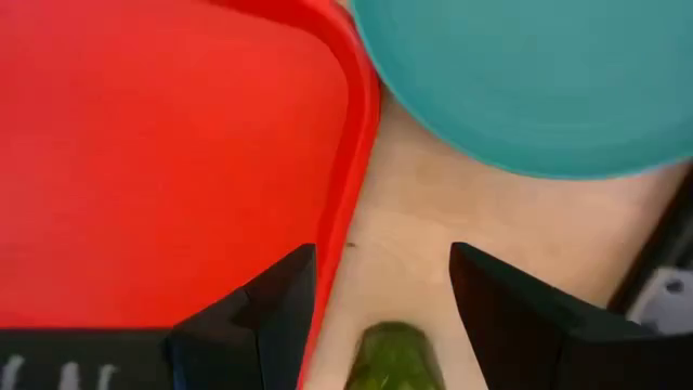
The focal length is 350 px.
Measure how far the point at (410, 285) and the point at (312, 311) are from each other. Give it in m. It comes to 0.171 m.
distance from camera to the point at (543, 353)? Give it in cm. The point at (543, 353) sits about 6.2 cm away.
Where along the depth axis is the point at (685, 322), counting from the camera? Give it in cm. That's 21.4 cm.
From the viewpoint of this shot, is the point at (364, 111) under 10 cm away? Nope
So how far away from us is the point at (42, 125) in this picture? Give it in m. Somewhere near 0.243 m.
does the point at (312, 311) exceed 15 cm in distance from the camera Nope
